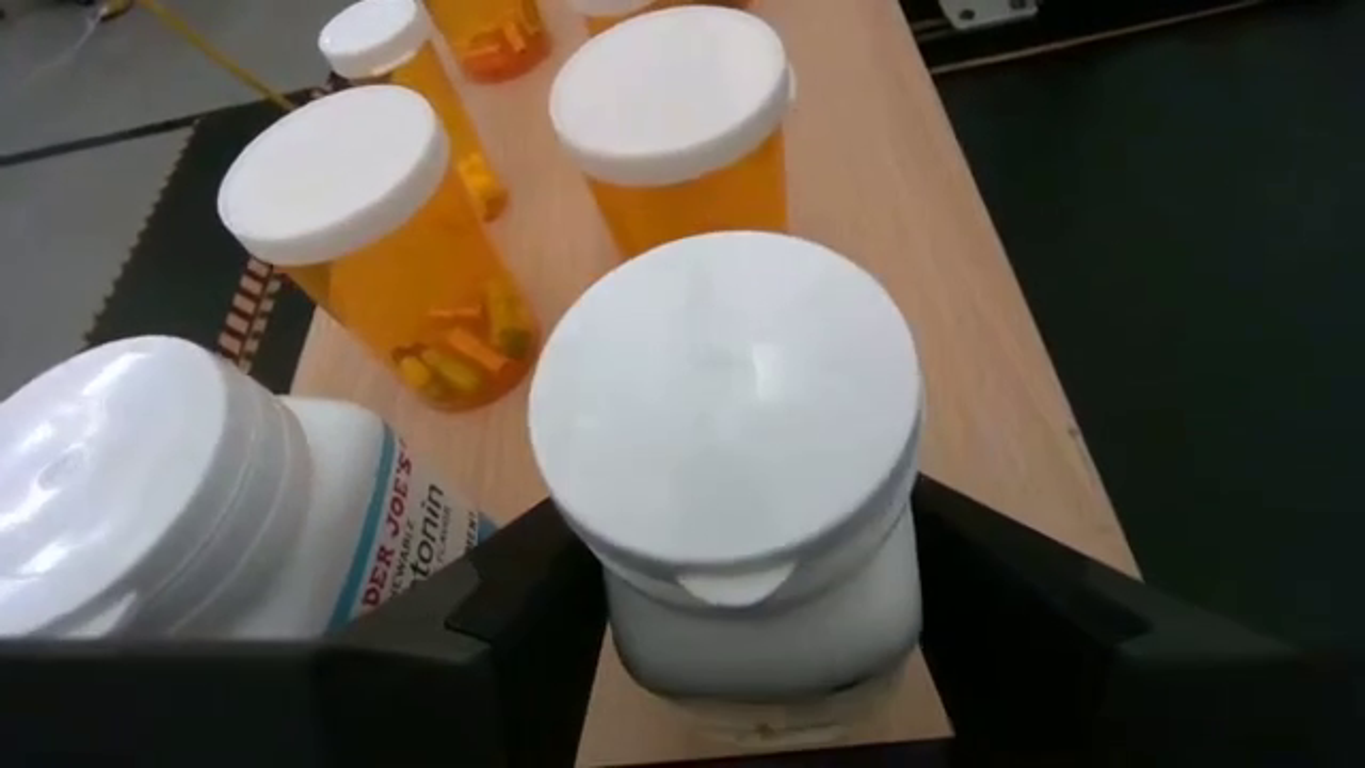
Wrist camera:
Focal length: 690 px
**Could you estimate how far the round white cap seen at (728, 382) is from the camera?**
0.069 m

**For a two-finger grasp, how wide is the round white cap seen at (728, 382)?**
0.039 m

